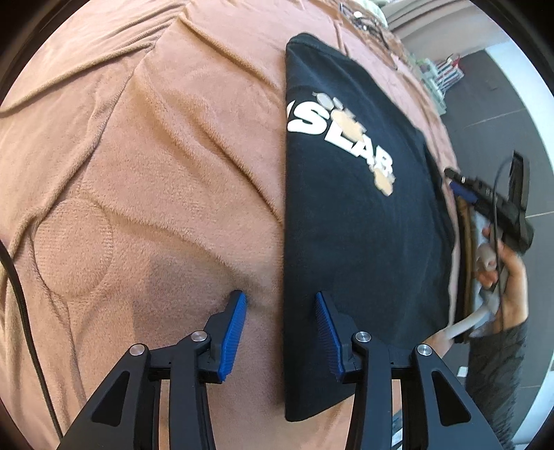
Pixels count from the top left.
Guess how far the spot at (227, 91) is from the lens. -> roughly 11.9 cm
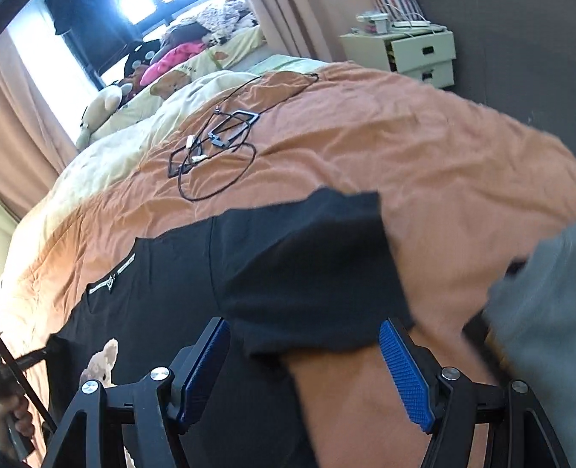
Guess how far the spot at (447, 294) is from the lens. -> roughly 20.6 cm
